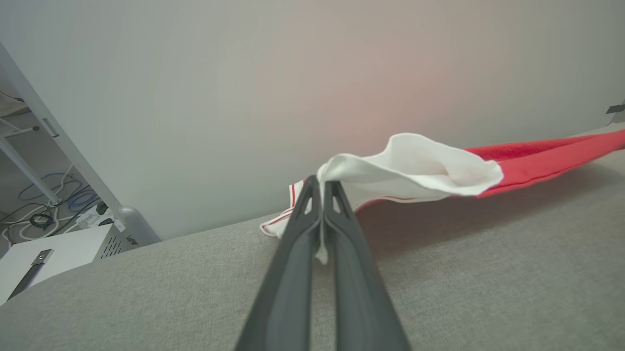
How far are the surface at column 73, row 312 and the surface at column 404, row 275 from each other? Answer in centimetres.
29.6cm
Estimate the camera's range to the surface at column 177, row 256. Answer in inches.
9.9in
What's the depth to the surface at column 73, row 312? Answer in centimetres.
21.1cm
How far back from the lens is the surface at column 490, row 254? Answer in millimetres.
208mm
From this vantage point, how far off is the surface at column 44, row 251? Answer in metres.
0.535m
